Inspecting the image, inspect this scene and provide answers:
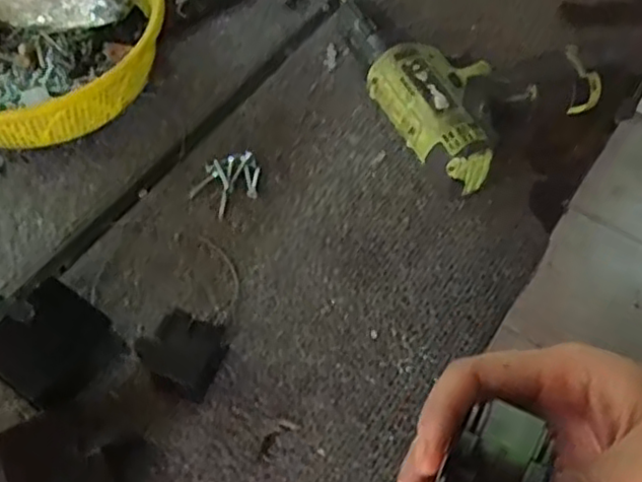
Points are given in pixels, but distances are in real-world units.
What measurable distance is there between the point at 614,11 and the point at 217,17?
0.346m

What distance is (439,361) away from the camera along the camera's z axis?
1.415 ft

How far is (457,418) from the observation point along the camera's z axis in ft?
0.750

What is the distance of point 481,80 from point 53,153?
0.313m

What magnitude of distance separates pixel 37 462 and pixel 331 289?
19.5 centimetres

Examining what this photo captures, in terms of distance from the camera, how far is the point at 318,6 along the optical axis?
601mm

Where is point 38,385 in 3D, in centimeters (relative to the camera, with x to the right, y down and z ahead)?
(-15.8, 8.1, 40.7)

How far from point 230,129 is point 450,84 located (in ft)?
0.548

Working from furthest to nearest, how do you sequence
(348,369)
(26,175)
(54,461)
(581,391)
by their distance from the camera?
(26,175) → (348,369) → (54,461) → (581,391)

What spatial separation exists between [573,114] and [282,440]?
12.91 inches

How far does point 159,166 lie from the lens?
513 millimetres

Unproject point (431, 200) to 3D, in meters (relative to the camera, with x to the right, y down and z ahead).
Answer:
(0.081, -0.030, 0.496)

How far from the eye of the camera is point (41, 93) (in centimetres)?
51.4

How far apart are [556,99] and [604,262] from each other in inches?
47.72

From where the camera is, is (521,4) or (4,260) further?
(521,4)

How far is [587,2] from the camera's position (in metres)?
0.595

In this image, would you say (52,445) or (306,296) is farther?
(306,296)

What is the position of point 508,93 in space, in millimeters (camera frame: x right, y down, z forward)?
(141, -111, 507)

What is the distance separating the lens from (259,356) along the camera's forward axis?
1.435ft

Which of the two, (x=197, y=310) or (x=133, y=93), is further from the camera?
(x=133, y=93)

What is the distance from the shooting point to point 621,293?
1.594 metres

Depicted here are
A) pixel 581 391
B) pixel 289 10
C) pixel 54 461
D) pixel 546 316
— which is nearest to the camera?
pixel 581 391

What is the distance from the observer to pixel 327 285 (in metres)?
0.464
